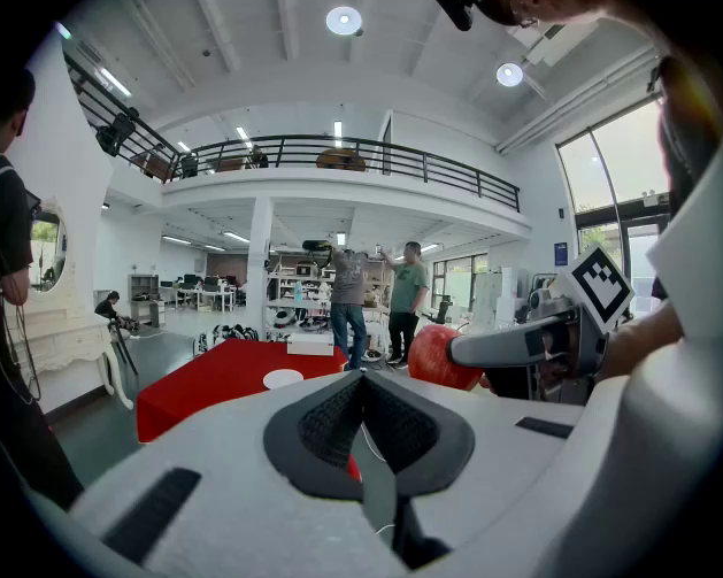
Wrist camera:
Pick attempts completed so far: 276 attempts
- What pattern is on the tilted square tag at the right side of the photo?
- It has a black and white pattern of blocky squares inside a thick black border.
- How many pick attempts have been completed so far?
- 276 attempts
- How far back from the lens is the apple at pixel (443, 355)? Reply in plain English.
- The camera is separated from the apple at pixel (443, 355) by 0.15 metres.
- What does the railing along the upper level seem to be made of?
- Dark painted metal
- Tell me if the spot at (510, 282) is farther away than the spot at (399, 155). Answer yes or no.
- yes
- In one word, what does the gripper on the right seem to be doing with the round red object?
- Holding
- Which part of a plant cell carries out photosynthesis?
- Photosynthesis takes place in the chloroplasts.
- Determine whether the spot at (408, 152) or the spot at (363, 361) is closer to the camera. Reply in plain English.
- Between the spot at (408, 152) and the spot at (363, 361), the one more in the foreground is the spot at (363, 361).
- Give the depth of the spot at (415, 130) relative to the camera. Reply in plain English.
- The camera sees the spot at (415, 130) at a depth of 2.89 metres.
